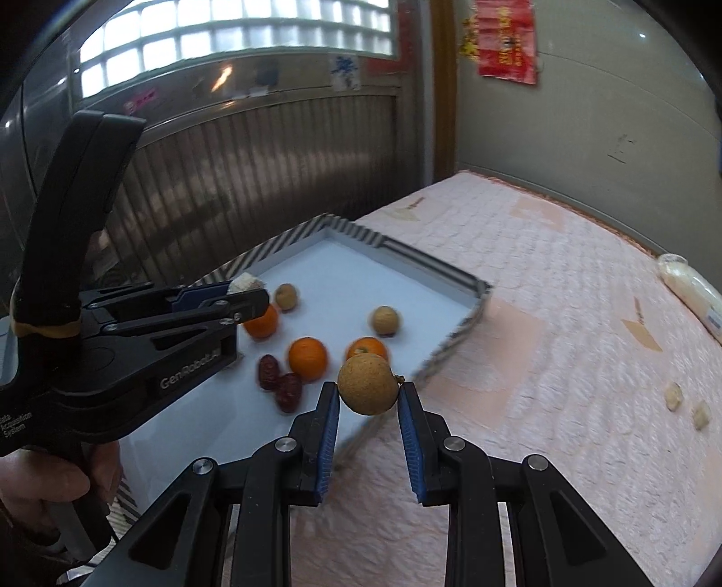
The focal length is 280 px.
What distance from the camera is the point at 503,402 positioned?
7.03 inches

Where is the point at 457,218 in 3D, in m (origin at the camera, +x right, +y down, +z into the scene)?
(0.143, -0.154, 0.382)

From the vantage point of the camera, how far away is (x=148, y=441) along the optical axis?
0.530 feet

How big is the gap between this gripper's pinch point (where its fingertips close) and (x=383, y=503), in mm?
74

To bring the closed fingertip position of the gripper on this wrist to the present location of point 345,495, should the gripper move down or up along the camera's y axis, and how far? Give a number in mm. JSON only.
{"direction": "down", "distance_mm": 69}

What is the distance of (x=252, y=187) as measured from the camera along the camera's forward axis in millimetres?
375

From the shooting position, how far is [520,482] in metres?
0.061

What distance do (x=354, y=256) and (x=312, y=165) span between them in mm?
254

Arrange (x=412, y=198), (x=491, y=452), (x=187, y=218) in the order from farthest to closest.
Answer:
1. (x=412, y=198)
2. (x=187, y=218)
3. (x=491, y=452)

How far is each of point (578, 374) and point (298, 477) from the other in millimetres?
237

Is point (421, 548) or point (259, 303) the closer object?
point (421, 548)

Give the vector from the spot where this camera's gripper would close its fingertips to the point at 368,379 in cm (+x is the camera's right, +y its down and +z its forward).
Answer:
(0.1, -1.3, -2.1)

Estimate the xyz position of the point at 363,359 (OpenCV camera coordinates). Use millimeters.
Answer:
(0, 16, 114)

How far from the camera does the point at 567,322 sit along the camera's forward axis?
228 mm

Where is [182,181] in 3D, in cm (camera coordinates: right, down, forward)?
(-24.3, -18.9, 28.4)

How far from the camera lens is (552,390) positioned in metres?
0.179

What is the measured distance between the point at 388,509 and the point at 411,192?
0.736 meters

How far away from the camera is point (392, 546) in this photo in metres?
0.119

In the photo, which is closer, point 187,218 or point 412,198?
point 187,218

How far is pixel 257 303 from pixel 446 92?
2.471 ft

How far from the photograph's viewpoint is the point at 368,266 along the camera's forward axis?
29.8 cm

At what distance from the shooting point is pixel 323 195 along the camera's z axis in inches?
19.49

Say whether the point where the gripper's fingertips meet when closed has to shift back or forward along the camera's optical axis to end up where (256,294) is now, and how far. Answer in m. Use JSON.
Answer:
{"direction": "forward", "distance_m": 0.036}

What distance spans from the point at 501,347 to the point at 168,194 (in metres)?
0.428

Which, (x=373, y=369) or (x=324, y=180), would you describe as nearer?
(x=373, y=369)

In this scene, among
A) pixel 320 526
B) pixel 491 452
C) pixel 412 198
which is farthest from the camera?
pixel 412 198

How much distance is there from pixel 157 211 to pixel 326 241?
240 mm
